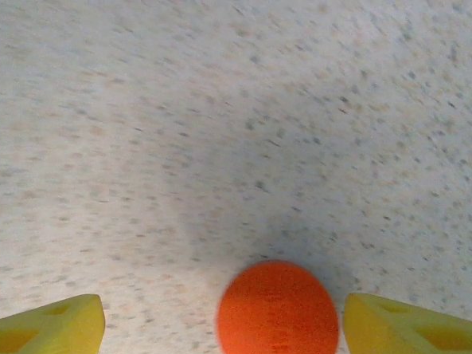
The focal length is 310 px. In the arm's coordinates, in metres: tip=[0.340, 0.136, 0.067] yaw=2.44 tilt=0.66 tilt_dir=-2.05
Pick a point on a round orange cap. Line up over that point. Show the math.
Round orange cap: pixel (278, 332)
Where the gripper would land: (239, 292)
Error right in the image ~ 0.016 m
Error up in the image ~ -0.016 m
Image right, in the arm's axes = (cos(yaw), sin(yaw)) = (cos(2.44), sin(2.44)) = (-0.764, 0.645)
Image up, in the arm's axes = (-sin(yaw), cos(yaw)) = (-0.645, -0.764)
Move = error right * image right + error up * image up = 0.016 * (-0.764, 0.645) + (-0.016) * (-0.645, -0.764) = (-0.002, 0.023) m
New position = tip + move = (0.340, 0.136) + (-0.002, 0.023) = (0.338, 0.159) m
Distance to move = sqrt((-0.002)**2 + 0.023**2) = 0.023 m
Lined up already (within 0.02 m)? 0.023 >= 0.02, so no
